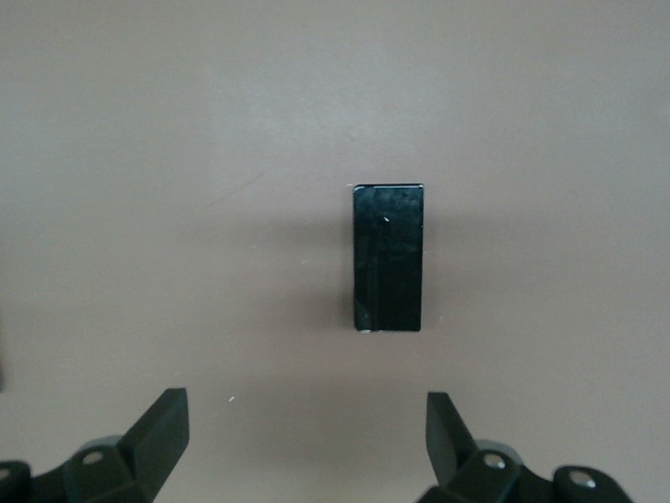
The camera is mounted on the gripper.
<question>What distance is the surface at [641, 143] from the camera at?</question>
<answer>Looks like 15.8in.</answer>
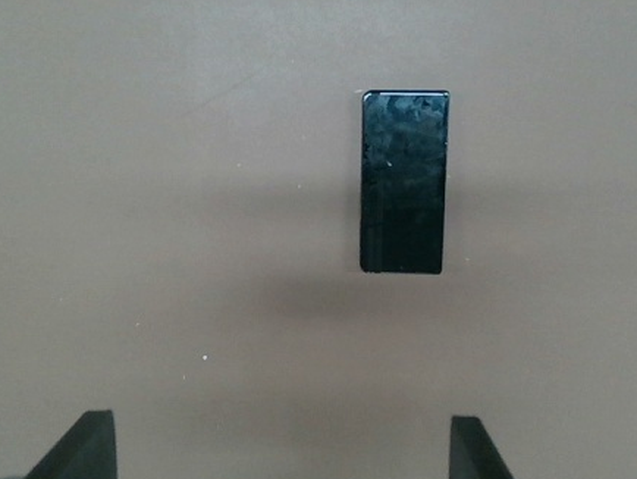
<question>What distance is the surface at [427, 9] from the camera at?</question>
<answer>Looks like 18.0in.</answer>
